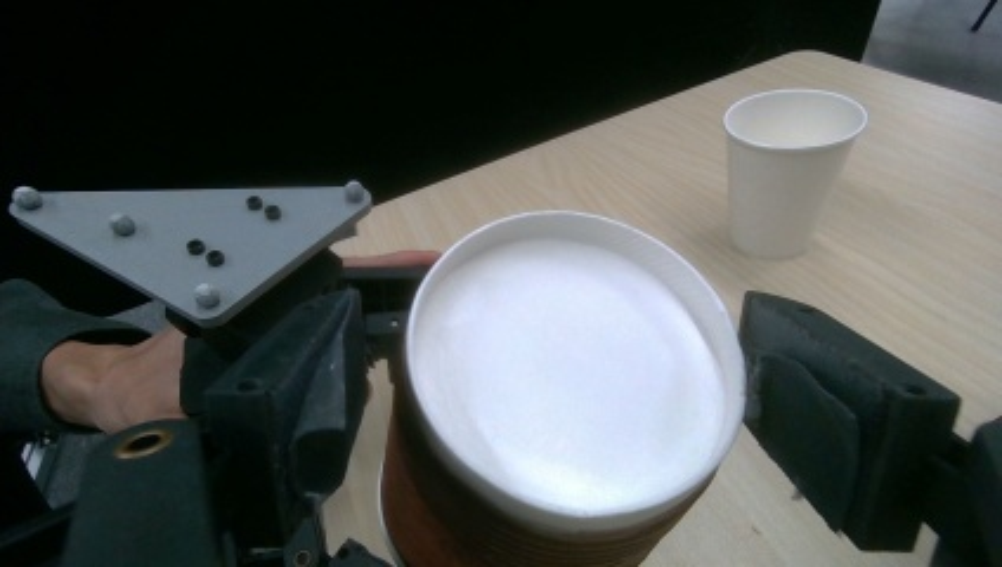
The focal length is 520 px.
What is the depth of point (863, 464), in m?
0.071
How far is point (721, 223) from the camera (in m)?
0.383
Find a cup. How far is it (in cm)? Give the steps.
Position in the image: (795, 126)
Edges: (795, 90), (795, 253)
Span in pixels = 253 - 90 = 163 px
Physical span ≈ 10.5 cm
Depth = focal length · physical span / span in pixels = 520 · 10.5 / 163 = 33.5 cm
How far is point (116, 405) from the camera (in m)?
0.190
